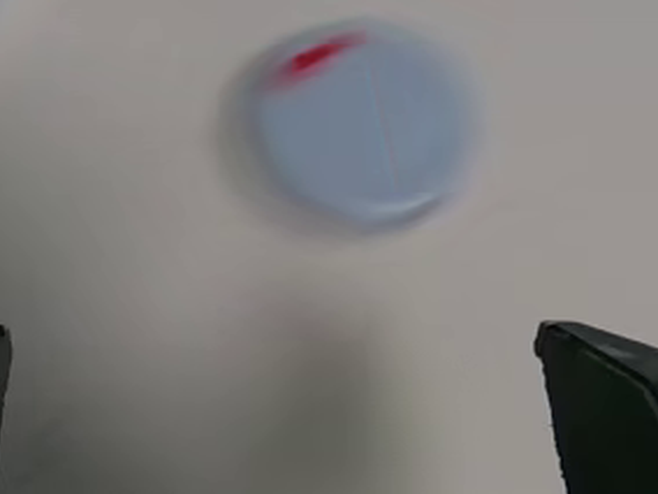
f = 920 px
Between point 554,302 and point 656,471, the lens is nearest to point 656,471.
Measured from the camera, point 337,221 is 19.4 centimetres away.
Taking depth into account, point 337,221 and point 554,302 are 4.7 centimetres apart.
